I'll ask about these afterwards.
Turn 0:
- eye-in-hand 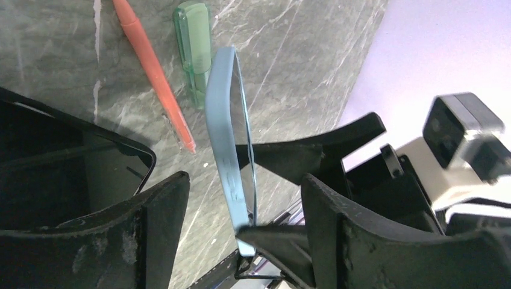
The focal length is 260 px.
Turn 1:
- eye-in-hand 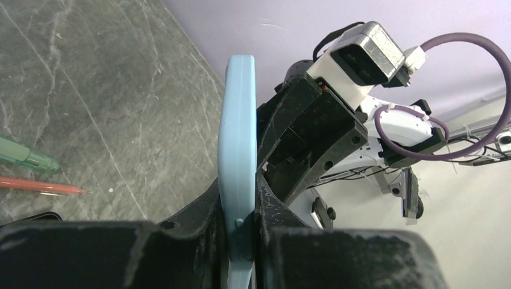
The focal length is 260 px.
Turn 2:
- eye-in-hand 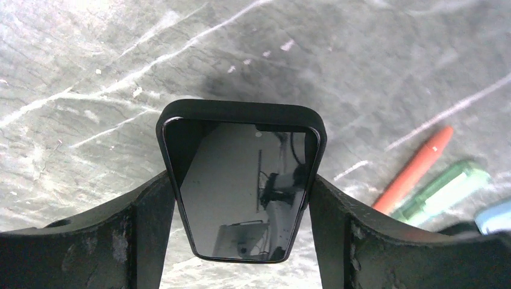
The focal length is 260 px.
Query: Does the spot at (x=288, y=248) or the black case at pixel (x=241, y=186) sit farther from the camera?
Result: the spot at (x=288, y=248)
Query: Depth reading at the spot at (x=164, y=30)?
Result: 0.121 metres
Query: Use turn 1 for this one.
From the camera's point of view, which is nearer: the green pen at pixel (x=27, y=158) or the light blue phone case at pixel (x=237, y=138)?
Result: the light blue phone case
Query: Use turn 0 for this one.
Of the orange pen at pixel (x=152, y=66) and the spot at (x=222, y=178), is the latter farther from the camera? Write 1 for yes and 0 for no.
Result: 0
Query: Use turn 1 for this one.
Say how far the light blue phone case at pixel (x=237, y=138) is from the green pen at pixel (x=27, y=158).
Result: 0.360 metres
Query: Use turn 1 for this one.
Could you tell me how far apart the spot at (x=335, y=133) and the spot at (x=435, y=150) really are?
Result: 0.338 metres
